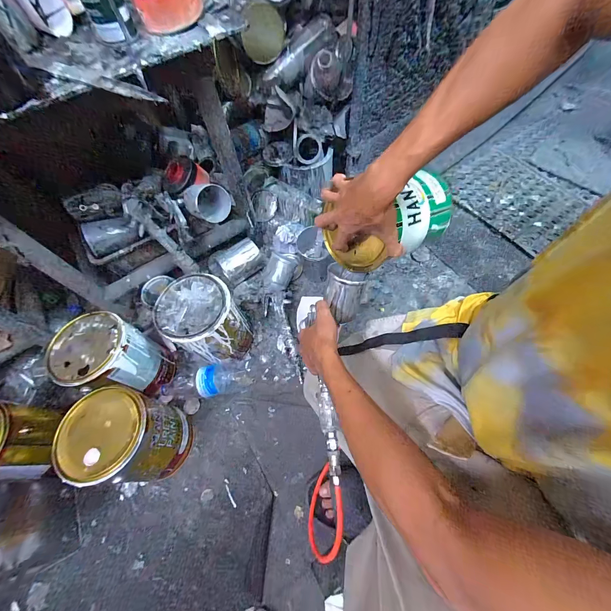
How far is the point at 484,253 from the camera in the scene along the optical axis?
2.817ft

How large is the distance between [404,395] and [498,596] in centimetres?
24.8

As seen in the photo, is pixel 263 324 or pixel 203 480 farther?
pixel 263 324

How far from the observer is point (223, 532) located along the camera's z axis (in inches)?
23.51

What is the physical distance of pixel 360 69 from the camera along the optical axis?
69.6cm

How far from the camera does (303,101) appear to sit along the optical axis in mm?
789

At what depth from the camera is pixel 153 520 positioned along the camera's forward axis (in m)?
0.617

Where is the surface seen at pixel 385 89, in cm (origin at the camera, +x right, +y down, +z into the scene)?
(20.8, -56.3, 75.5)

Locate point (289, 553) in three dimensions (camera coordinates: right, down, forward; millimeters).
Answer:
(-32, 497, 576)

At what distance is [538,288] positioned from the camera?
0.851 feet

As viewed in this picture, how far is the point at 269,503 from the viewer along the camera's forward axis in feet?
2.017

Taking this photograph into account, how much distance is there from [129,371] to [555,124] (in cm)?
153.6

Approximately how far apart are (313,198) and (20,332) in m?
0.791

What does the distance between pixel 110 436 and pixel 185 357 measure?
28.4cm

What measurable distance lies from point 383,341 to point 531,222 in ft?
2.372

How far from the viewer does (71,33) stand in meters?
0.457

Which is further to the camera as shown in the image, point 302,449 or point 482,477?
point 302,449

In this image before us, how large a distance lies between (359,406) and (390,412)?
11.4 centimetres

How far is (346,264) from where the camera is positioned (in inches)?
21.88

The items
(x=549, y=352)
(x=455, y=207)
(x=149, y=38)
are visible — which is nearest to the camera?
(x=549, y=352)

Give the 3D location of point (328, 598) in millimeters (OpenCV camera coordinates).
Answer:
(43, 539, 530)

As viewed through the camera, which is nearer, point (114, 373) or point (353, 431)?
point (353, 431)

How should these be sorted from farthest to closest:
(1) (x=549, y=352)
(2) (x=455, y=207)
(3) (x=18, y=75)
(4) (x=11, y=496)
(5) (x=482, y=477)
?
(2) (x=455, y=207) → (4) (x=11, y=496) → (3) (x=18, y=75) → (5) (x=482, y=477) → (1) (x=549, y=352)
